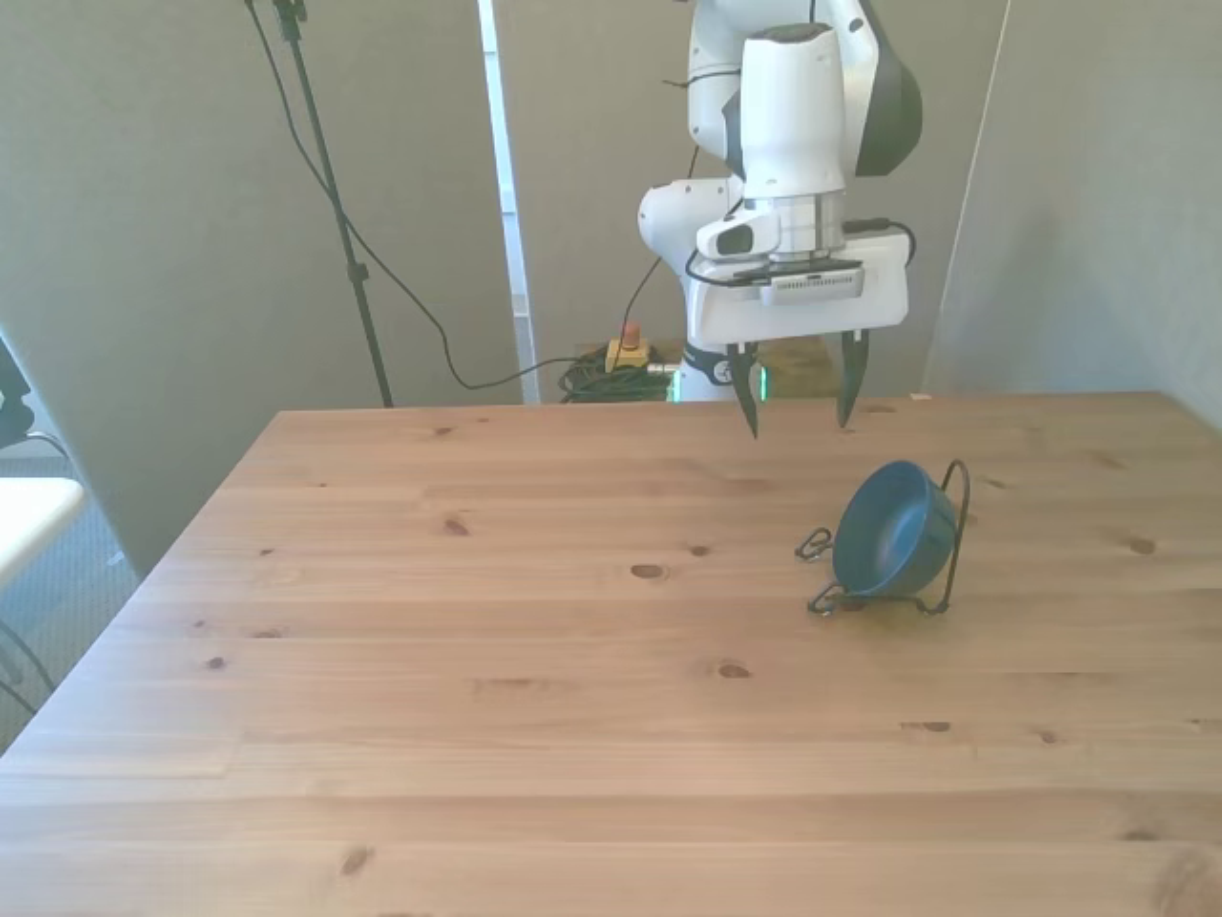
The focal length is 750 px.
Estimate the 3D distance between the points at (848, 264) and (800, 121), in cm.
13.2
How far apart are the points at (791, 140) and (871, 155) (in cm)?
12.6
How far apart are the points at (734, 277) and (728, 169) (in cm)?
11.4
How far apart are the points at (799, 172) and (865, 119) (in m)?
0.11
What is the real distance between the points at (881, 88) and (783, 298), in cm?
20.2
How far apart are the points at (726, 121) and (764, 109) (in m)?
0.07
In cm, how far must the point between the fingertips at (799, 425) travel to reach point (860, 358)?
8.6
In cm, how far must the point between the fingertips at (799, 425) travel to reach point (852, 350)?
8.8
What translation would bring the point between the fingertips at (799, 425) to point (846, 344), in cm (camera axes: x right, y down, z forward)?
3.4, -7.3, -4.2
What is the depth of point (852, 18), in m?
0.72
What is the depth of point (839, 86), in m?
0.60
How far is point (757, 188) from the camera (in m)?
0.64
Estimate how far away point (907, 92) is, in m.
0.66
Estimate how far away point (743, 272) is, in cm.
65.6
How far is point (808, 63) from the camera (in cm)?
58.4
